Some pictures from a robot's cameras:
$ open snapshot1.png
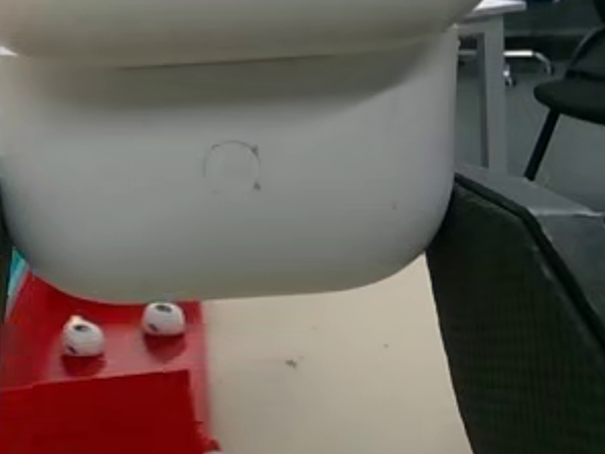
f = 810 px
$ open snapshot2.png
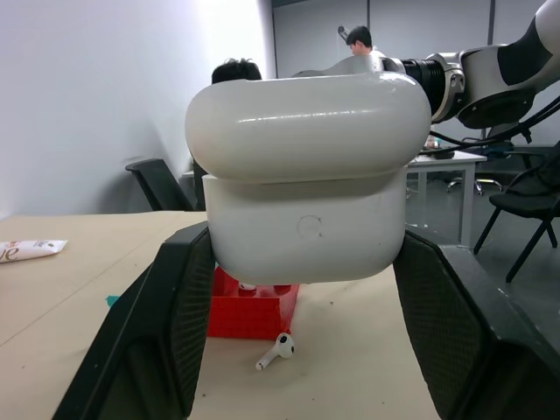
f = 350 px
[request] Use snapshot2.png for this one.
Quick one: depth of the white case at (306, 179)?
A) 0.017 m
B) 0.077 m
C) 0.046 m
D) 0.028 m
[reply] B)
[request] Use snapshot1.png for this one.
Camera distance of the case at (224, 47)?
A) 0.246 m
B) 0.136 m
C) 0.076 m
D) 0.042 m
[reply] C)
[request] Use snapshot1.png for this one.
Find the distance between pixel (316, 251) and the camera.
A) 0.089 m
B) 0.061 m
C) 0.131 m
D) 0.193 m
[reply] A)
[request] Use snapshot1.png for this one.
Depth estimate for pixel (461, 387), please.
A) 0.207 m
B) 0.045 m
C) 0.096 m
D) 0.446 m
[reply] C)
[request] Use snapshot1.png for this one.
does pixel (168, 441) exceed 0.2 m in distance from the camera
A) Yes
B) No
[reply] A)
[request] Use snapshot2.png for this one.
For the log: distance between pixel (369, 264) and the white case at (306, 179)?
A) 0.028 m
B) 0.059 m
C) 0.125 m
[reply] A)
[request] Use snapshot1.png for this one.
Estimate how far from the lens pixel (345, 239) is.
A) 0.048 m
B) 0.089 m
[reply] B)
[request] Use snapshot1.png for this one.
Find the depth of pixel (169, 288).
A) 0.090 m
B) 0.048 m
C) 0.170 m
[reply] A)
